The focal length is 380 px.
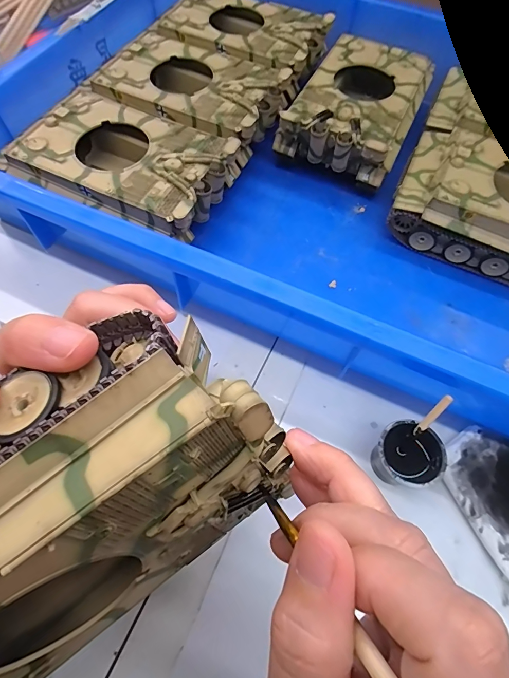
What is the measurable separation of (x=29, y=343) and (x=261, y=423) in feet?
0.22

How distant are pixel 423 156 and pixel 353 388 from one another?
20.5cm

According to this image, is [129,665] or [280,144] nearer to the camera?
[129,665]

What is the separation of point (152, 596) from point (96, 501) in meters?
0.16

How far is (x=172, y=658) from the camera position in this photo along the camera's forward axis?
199mm

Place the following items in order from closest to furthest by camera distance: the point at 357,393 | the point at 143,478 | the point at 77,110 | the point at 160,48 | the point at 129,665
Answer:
the point at 143,478 < the point at 129,665 < the point at 357,393 < the point at 77,110 < the point at 160,48

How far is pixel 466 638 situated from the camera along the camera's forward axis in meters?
0.07

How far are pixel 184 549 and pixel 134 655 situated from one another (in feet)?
0.35

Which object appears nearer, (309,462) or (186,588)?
(309,462)

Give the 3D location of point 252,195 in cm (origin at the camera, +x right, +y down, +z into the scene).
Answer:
(-0.2, -12.9, 34.0)

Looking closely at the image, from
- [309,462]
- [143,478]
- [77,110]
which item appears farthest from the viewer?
[77,110]

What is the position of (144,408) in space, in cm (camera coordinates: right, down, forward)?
(-3.0, 1.9, 10.2)

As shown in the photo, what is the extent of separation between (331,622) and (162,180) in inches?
10.68

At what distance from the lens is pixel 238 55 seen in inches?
13.98

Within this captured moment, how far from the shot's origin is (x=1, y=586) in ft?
0.30

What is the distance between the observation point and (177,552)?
14.4cm

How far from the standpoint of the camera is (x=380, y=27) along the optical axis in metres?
0.38

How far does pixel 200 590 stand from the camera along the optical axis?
212 mm

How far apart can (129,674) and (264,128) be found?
0.39 m

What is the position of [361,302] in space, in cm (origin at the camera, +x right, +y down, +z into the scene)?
(8.4, -2.9, 29.6)

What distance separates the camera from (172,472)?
101 millimetres

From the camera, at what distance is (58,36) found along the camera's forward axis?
31.7cm

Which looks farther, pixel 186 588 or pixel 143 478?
pixel 186 588
